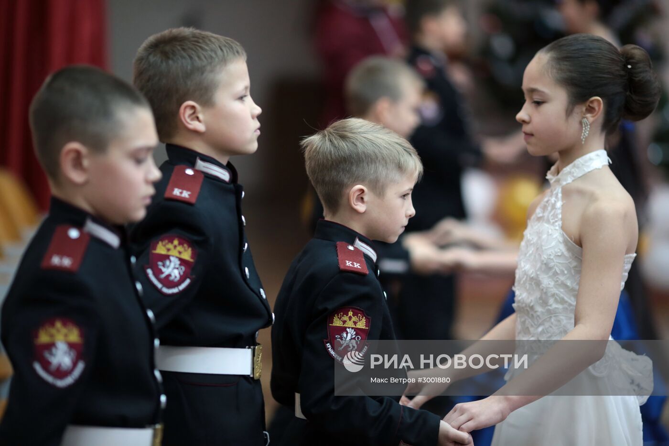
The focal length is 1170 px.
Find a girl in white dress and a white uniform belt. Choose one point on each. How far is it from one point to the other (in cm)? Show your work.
Girl in white dress: at (573, 258), depth ≈ 144.5 cm
White uniform belt: at (205, 360), depth ≈ 136.6 cm
Gap in the image plane ≈ 46.1 cm
Depth gap = 144.5 - 136.6 = 7.9 cm
Straight-line distance = √(gap in the image plane² + depth gap²) = √(46.1² + 7.9²) = 46.8 cm
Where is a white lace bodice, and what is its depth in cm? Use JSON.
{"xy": [563, 280], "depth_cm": 145.2}
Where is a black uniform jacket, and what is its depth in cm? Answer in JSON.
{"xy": [199, 256], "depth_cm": 132.5}
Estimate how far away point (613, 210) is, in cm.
139.9
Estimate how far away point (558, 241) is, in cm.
145.6
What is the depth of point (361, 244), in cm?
140.0
